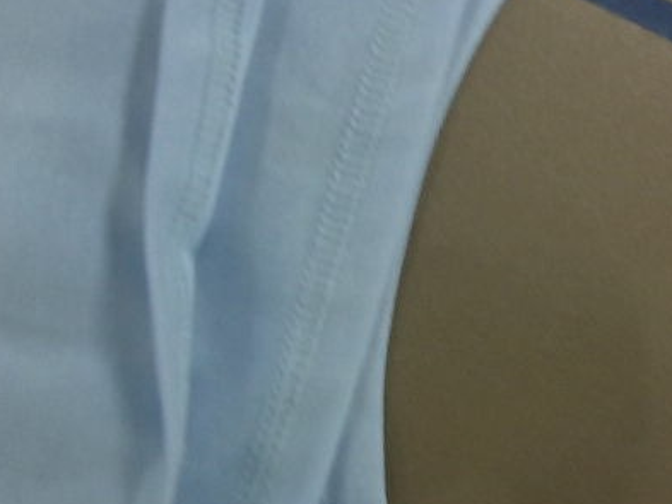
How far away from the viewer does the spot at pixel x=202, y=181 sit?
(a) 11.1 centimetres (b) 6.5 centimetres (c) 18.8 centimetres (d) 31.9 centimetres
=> c
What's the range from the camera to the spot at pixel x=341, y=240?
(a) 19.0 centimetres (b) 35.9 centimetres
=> a
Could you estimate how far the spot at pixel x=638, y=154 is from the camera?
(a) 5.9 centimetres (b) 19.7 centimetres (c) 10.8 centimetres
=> b
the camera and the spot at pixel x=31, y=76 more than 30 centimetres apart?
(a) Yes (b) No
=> b
